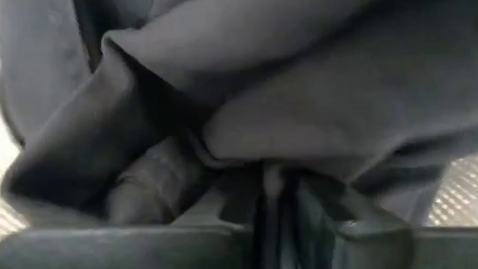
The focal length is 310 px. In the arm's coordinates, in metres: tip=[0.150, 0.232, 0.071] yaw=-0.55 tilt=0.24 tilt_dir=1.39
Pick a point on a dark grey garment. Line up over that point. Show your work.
Dark grey garment: pixel (271, 62)
Going straight down, the gripper lands at: (274, 165)
Error right in the picture ≈ 0.000 m
Error up in the picture ≈ 0.035 m
Picture right, in the arm's axes = (cos(yaw), sin(yaw)) = (cos(-0.55), sin(-0.55)) = (0.853, -0.523)
Picture up, in the arm's axes = (-sin(yaw), cos(yaw)) = (0.523, 0.853)
Move = error right × picture right + error up × picture up = 0.000 × (0.853, -0.523) + 0.035 × (0.523, 0.853) = (0.018, 0.030) m
New position = tip + move = (0.150, 0.232) + (0.018, 0.030) = (0.168, 0.262) m
Length of the move = √(0.018² + 0.030²) = 0.035 m
Already lined up (within 0.02 m)? 0.035 ≥ 0.02, so no
